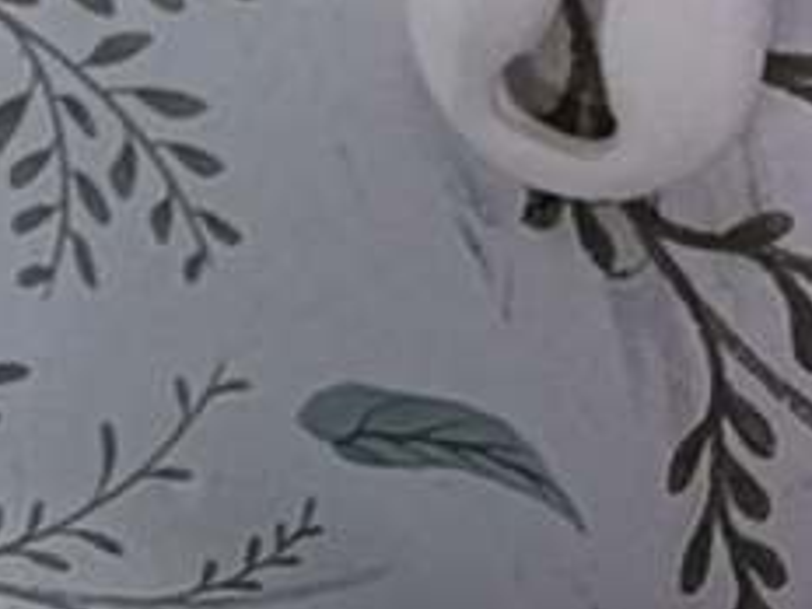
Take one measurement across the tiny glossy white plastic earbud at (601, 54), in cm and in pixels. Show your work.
Real span ≈ 2.6 cm
Edges: (410, 18), (761, 85)
Span in pixels = √((761 - 410)² + (85 - 18)²) = 357 px
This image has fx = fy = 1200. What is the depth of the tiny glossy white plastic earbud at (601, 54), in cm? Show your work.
Distance from the camera = focal length × real span / span in pixels = 1200 × 2.6 / 357 = 8.7 cm
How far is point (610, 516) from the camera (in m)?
0.099
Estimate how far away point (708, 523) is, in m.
0.099
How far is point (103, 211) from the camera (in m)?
0.096
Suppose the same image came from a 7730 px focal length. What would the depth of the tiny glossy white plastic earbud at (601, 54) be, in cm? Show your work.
Distance from the camera = focal length × real span / span in pixels = 7730 × 2.6 / 357 = 56.3 cm
